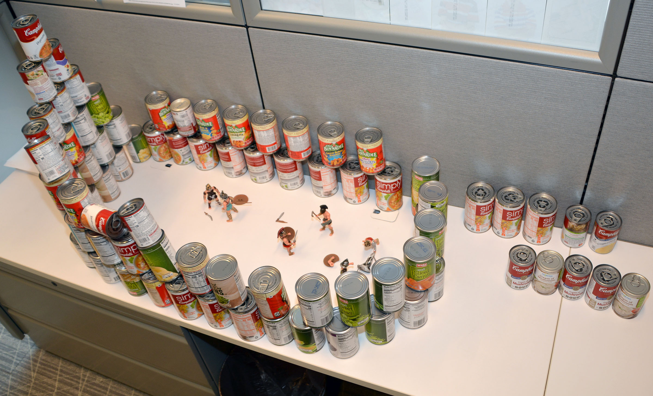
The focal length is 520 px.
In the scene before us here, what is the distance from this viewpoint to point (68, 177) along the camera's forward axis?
154 cm

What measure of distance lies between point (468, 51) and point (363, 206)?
64 centimetres

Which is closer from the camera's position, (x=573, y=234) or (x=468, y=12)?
(x=468, y=12)

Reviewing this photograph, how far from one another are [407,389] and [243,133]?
3.18ft

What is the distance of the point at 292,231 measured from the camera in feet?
5.52

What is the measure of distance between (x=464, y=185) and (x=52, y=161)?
124 cm

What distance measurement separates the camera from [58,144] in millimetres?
1508

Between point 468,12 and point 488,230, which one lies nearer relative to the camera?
point 468,12

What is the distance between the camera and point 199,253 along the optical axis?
54.9 inches

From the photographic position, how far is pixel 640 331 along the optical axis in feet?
4.44

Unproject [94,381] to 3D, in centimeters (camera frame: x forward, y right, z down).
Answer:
(225, -101, 80)

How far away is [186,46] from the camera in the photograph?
1711mm

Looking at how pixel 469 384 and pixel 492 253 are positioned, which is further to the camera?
pixel 492 253

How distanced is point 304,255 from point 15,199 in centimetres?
117

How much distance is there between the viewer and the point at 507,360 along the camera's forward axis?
1338 millimetres

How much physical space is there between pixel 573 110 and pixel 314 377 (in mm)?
1191

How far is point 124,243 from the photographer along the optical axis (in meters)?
1.40

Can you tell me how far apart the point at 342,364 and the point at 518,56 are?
3.00 feet

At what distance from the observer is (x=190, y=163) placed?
2008 millimetres

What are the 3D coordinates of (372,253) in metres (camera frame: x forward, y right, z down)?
(1.59, 0.14, 0.17)

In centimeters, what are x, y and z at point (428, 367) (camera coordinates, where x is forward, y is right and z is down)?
(134, 27, 44)
